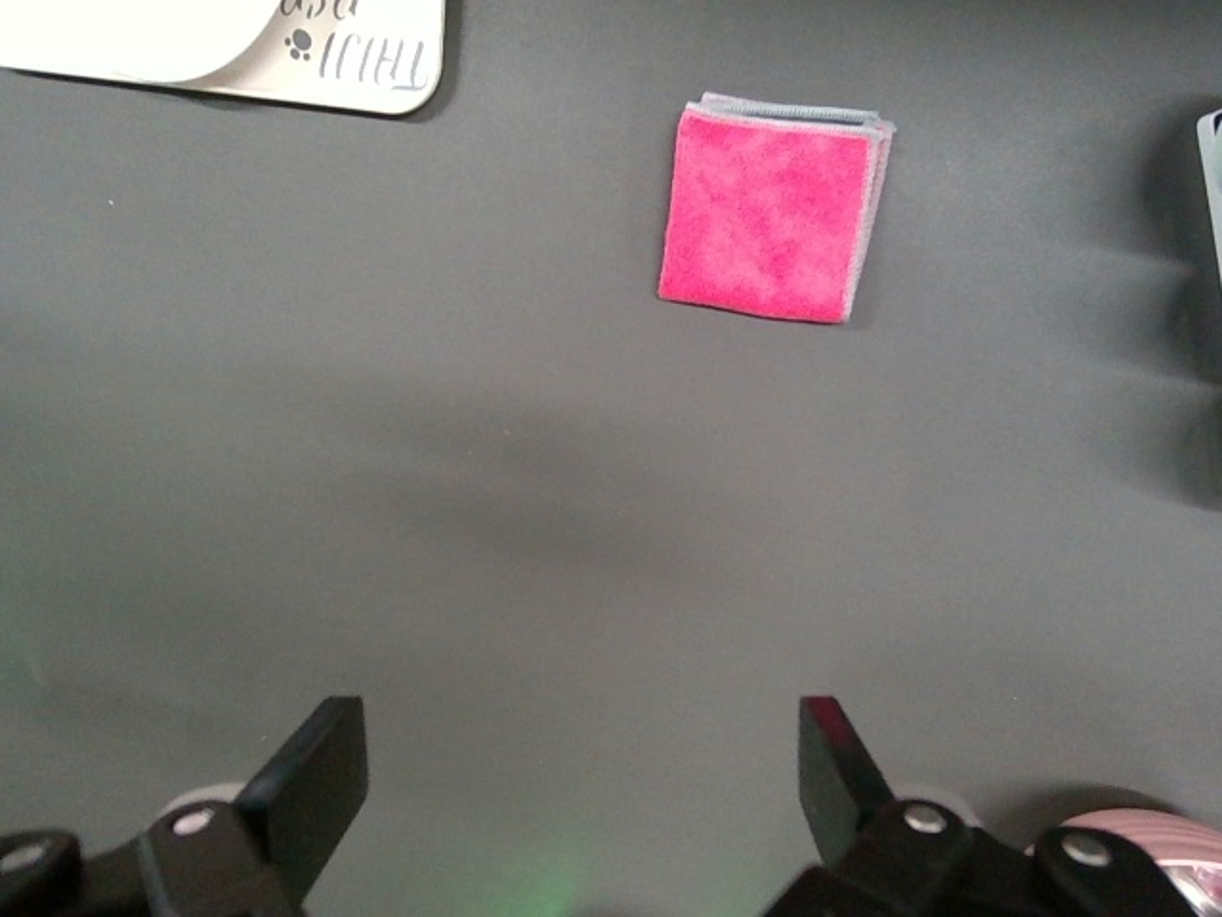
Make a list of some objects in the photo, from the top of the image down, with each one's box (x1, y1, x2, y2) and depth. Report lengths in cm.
- white plastic object: [0, 0, 445, 115], 48.7 cm
- white plate: [97, 0, 277, 84], 51.7 cm
- pink folded cloth: [659, 94, 894, 323], 44.5 cm
- white plastic object: [158, 781, 244, 818], 68.7 cm

